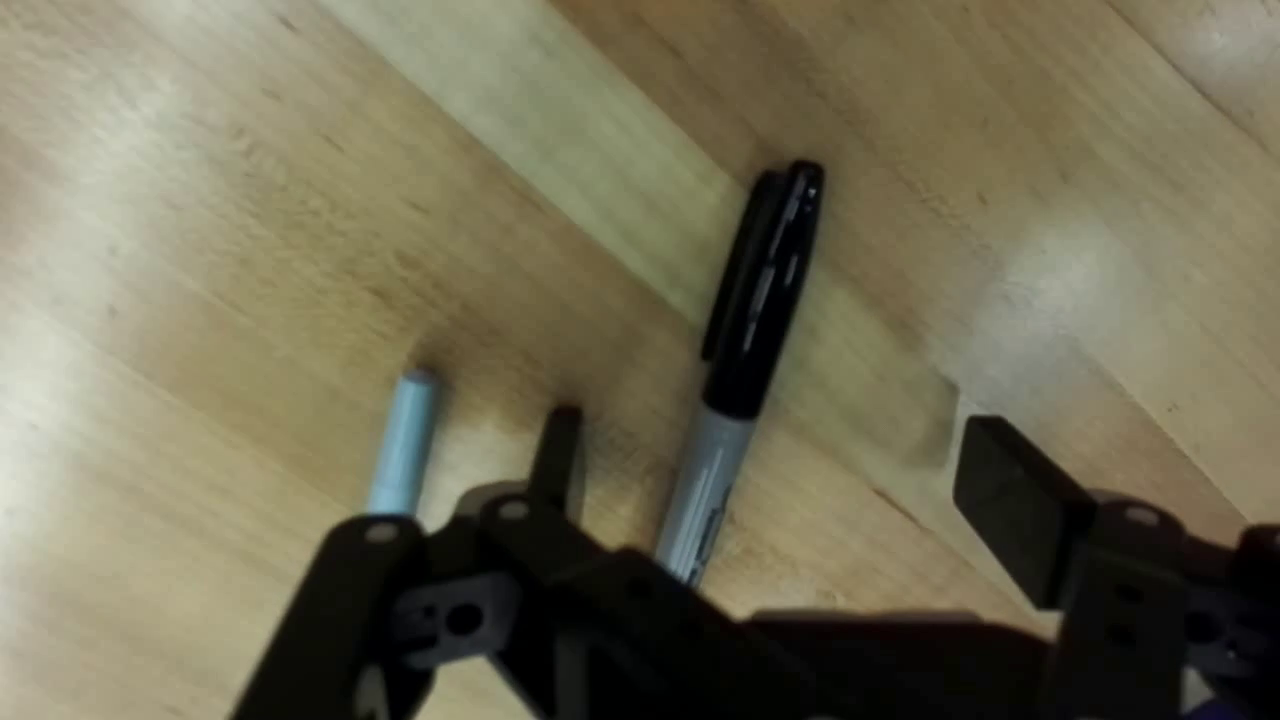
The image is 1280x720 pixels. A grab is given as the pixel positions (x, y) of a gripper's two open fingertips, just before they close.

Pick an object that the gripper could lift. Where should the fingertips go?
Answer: [[644, 347], [813, 383]]

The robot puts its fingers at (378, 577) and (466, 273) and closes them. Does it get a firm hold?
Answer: Yes

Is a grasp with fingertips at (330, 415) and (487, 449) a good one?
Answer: Yes

